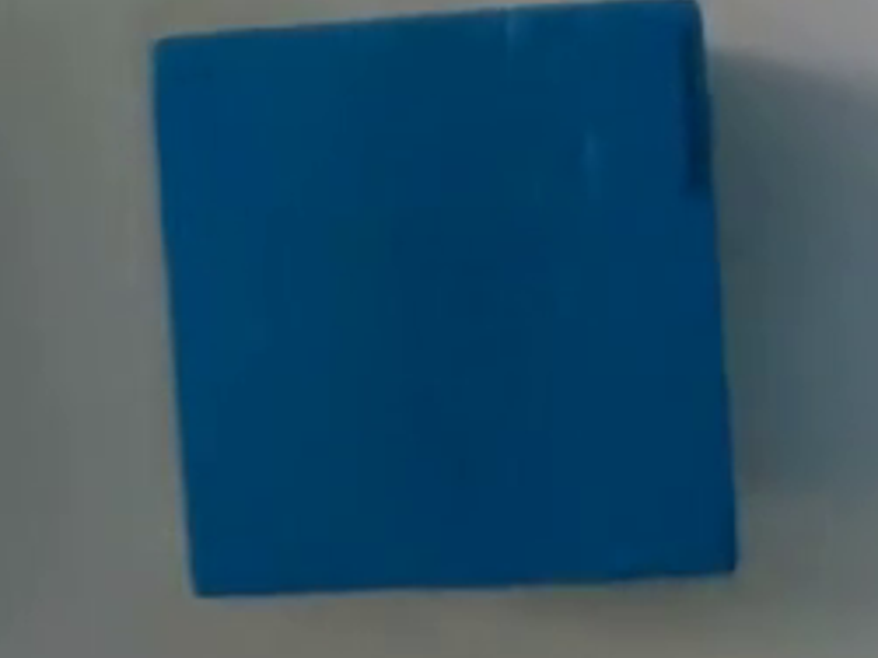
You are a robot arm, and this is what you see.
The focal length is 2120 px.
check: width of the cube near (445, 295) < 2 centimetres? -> no
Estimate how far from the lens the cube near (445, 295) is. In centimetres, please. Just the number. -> 19.3
